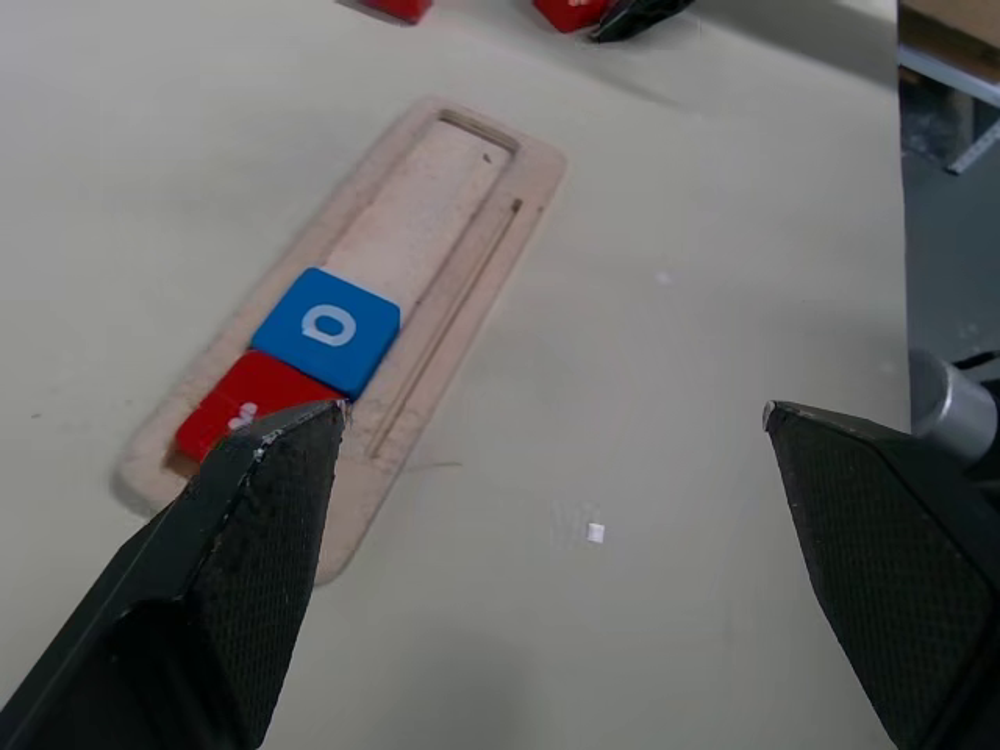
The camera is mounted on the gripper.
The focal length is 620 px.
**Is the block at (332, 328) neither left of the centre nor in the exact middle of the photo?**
No

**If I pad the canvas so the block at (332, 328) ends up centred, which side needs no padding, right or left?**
Right

